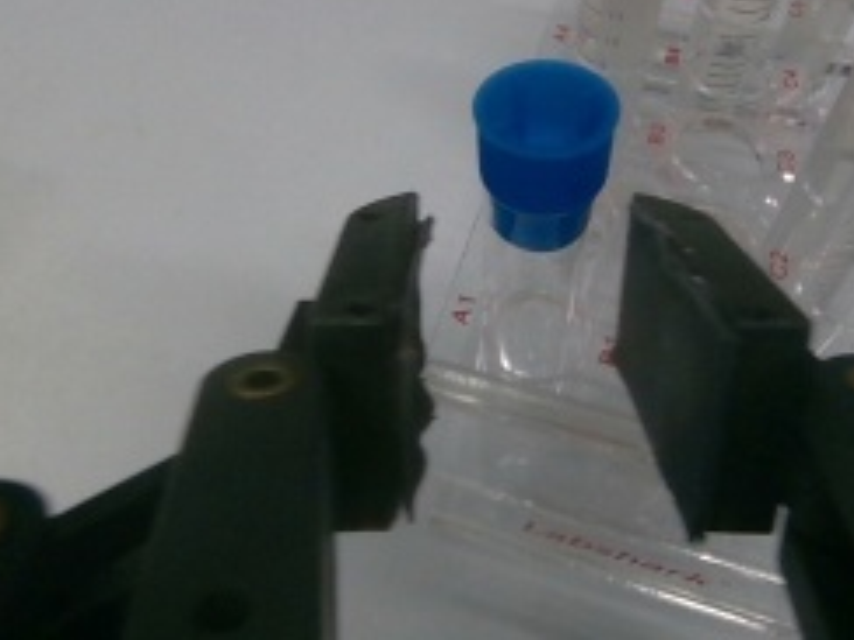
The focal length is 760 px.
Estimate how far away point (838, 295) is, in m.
0.13
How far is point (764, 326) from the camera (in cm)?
7.0
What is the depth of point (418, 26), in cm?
27.4
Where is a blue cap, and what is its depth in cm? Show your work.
Pixel: (544, 103)
Edges: (481, 155), (607, 155)
Size in pixels = 607 - 481 = 126 px
Real size ≈ 1.4 cm
Depth = focal length · real size / size in pixels = 760 · 1.4 / 126 = 8.4 cm
